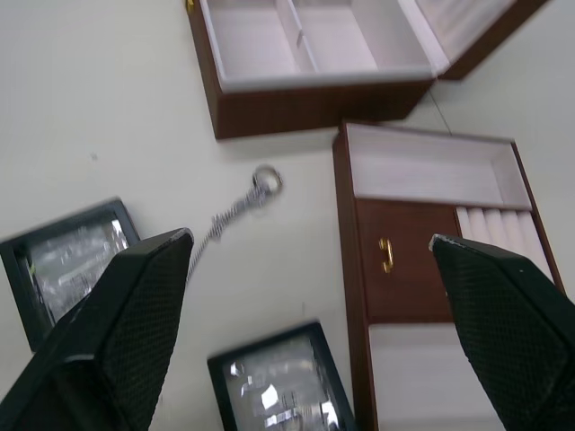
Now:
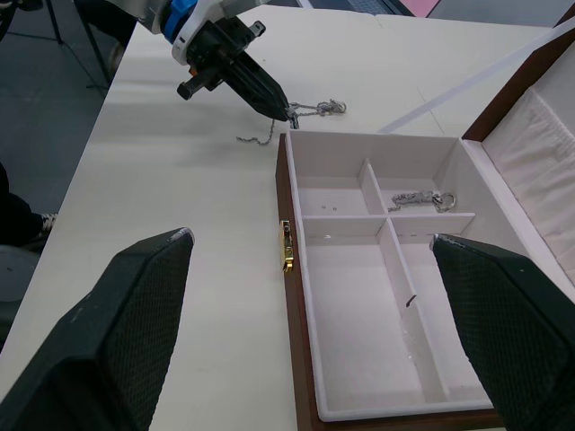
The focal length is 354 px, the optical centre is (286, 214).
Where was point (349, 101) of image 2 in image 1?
out of view
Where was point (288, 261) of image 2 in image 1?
[189, 0]
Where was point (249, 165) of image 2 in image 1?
out of view
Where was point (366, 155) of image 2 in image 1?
out of view
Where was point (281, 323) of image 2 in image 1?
[193, 66]
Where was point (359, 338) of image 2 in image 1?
[260, 72]
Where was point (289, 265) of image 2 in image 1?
[191, 3]
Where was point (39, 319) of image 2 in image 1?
out of view
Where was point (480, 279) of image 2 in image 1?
on the gripper
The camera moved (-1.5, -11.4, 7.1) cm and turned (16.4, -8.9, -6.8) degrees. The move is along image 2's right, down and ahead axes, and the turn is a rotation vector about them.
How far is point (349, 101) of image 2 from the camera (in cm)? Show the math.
Same point in image 1: out of view, so can't triangulate
Estimated depth: about 41.8 cm
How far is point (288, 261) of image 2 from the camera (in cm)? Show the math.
Same point in image 1: (189, 0)
Lens distortion: small
Corrected for the turn = (189, 0) rotated by (-16.4, 8.9, 6.8) degrees = (271, 119)
Parallax in y = 119 - 261 = -142 px
Pixels from centre = 119 - 214 = -95 px
Depth = (focal length * move down - pixels from centre * move ahead) / parallax = (354 * (-11.4) - (-95) * 7.1) / (-142) = (-4035.6 - (-674.5)) / (-142) = -3361.1 / (-142) = 23.7 cm
